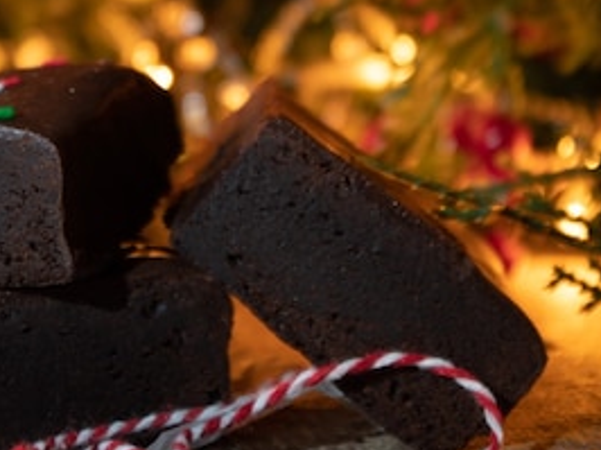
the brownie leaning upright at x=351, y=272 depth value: 26.9 centimetres
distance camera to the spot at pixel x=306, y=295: 27.0 centimetres
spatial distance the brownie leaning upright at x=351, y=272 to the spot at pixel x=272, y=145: 1.8 centimetres
